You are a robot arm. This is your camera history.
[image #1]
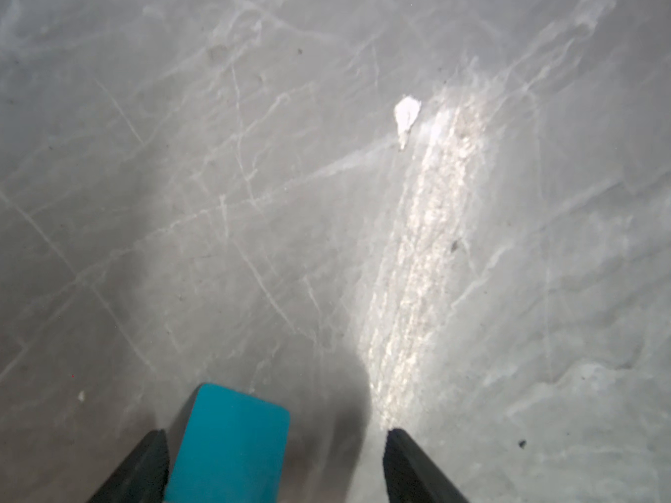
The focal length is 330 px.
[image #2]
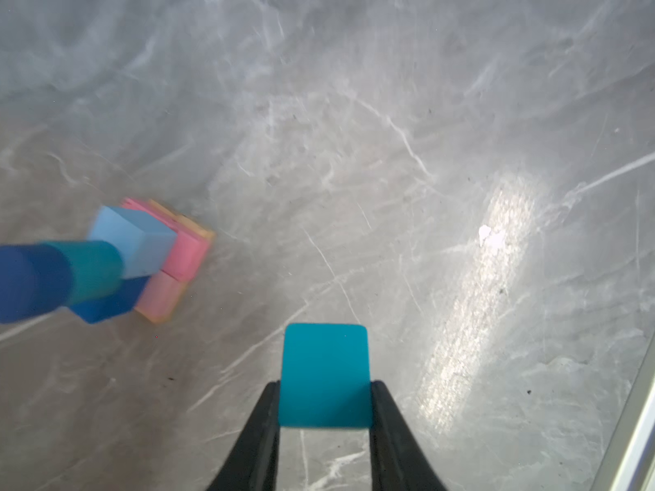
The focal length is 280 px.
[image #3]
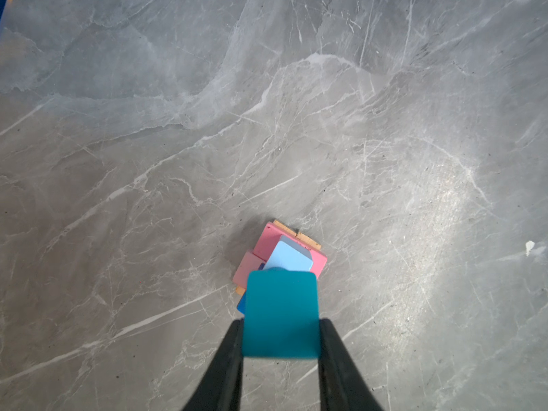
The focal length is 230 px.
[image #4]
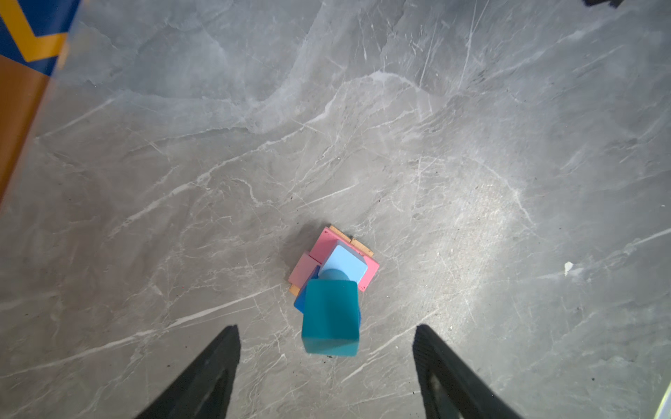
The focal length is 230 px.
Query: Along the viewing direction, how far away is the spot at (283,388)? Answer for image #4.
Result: Around 10 inches.
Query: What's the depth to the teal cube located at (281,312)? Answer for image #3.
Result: Roughly 4 inches.
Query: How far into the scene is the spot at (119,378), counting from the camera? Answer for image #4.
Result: The depth is 10 inches.
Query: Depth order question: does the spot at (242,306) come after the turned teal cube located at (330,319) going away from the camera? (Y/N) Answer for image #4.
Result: Y.
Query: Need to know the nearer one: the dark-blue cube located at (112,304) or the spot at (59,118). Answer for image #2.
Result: The dark-blue cube located at (112,304), I think.
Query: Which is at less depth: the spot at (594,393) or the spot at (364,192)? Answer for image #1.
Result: the spot at (364,192)
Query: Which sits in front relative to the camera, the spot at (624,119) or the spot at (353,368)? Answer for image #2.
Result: It's the spot at (353,368).
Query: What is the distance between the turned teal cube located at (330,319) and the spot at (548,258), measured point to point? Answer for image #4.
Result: It's about 10 inches.
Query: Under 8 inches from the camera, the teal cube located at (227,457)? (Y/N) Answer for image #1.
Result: Y.
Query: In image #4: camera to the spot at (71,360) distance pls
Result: 10 inches or so.
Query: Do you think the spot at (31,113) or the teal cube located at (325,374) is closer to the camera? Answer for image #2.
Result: The teal cube located at (325,374) is the nearer one.
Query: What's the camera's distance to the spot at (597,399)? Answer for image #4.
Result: Depth: 9 inches.
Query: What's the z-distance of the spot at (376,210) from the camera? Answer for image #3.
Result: Roughly 9 inches from the viewpoint.
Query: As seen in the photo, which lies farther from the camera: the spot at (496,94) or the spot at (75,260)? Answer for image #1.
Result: the spot at (496,94)
